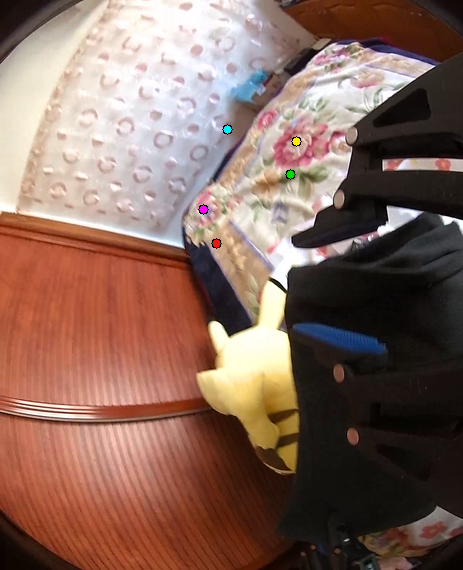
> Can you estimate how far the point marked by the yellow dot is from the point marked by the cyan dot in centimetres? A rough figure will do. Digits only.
84
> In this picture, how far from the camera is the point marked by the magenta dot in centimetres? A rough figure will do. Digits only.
96
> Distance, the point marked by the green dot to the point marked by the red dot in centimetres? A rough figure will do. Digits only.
38
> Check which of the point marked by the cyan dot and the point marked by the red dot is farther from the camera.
point marked by the cyan dot
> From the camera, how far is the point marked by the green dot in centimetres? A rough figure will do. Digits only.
62
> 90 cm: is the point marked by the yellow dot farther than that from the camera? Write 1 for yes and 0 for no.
0
